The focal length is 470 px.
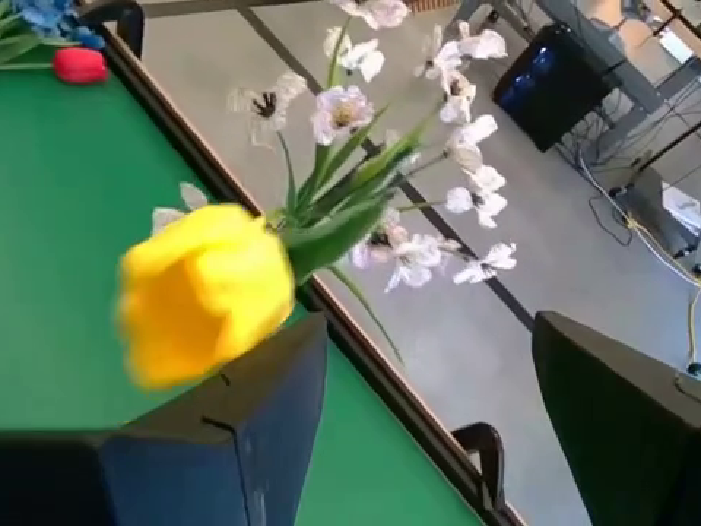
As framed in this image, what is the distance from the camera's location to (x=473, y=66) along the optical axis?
2.993 metres

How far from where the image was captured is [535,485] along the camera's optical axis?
163.0 cm

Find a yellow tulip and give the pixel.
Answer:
(205,310)

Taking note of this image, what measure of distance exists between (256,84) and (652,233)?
258.6 cm

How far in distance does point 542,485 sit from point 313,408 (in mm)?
1862

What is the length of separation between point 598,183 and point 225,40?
2300 mm

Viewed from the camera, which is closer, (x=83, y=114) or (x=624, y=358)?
(x=624, y=358)

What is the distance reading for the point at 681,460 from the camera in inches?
2.32

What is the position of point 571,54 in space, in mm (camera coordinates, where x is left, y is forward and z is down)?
(-1197, 2479, -1126)

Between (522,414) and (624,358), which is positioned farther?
(522,414)

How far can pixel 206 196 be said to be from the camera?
508mm

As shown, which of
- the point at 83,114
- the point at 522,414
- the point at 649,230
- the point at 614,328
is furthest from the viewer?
the point at 649,230

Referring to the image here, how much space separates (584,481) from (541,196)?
2.772m

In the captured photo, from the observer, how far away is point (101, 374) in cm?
38.4

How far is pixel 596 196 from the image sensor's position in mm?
2906

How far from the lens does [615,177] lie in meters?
2.944

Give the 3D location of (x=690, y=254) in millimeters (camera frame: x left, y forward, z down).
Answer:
(-2309, 3065, -54)

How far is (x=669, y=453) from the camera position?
2.40 inches
